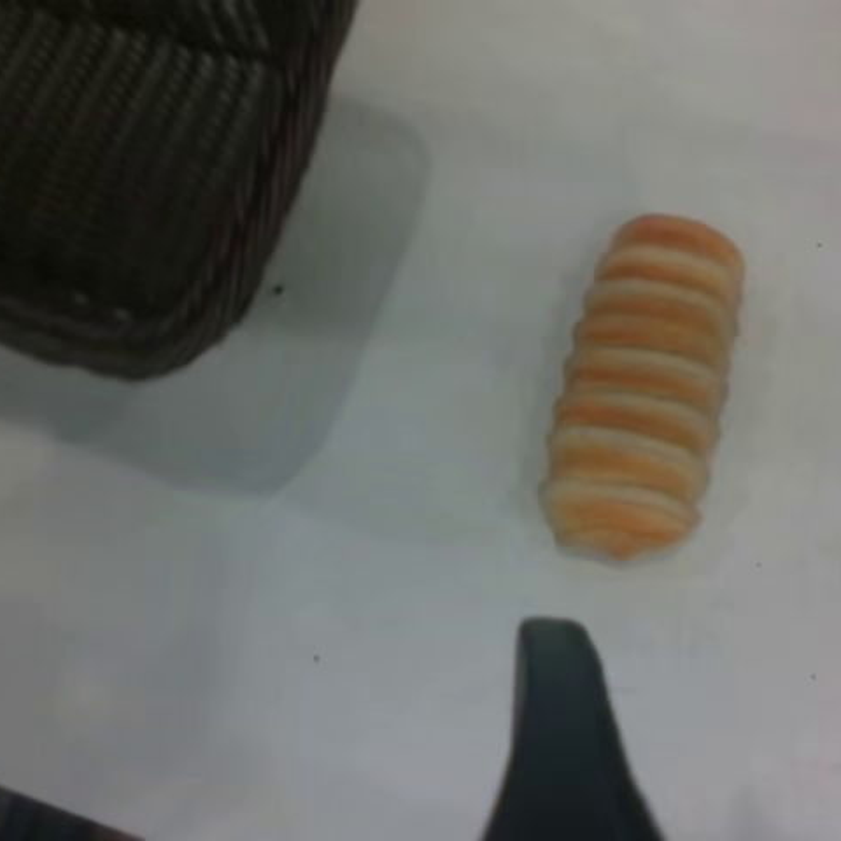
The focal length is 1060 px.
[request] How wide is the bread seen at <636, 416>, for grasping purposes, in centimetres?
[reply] I'd estimate 6.2 centimetres.
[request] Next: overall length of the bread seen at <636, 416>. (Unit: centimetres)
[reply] About 14.6 centimetres, I think.
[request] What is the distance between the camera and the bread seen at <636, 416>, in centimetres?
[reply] Close to 41.8 centimetres.
